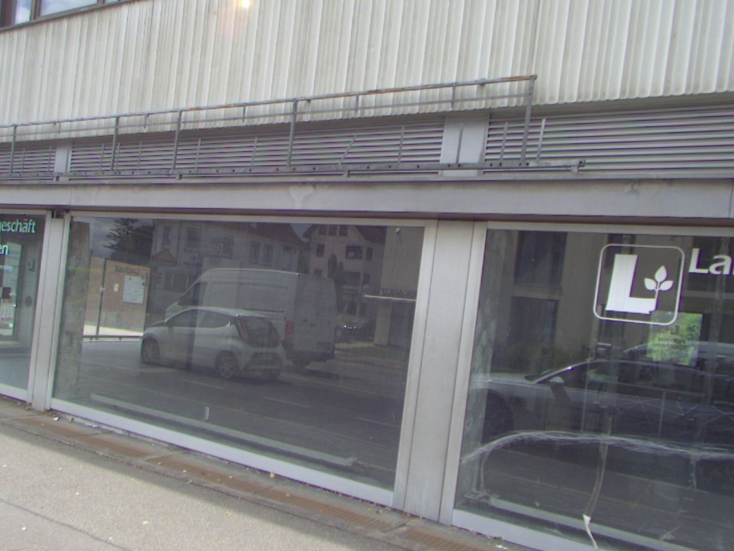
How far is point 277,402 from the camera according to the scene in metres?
9.32

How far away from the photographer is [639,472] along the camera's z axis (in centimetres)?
768

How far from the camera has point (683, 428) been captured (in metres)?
13.6

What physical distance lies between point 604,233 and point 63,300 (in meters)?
5.78

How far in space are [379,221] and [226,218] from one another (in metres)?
1.62

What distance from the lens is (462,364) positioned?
197 inches

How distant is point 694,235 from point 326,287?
25.6 ft

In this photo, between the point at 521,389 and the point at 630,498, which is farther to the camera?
the point at 521,389

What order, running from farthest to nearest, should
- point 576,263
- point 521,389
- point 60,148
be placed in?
point 521,389 > point 576,263 > point 60,148

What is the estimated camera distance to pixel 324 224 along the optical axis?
5.65 meters

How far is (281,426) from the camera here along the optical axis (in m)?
7.38

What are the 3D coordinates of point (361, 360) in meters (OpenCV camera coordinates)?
(-0.11, 1.47, 11.54)

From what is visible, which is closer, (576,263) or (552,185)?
(552,185)

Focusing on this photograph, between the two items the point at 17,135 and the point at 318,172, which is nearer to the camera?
the point at 318,172

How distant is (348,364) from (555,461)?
15.4 feet

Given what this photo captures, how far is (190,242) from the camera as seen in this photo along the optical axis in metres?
12.3

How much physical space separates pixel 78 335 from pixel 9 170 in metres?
2.29

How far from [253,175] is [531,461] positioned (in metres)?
4.39

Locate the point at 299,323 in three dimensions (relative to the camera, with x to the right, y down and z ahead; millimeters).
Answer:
(-1265, 850, 11760)

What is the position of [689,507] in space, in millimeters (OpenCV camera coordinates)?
(2979, 2086, 6133)

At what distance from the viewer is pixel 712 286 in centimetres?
1396

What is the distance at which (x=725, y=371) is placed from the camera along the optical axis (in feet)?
44.8

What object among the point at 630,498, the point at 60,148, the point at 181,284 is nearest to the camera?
the point at 630,498
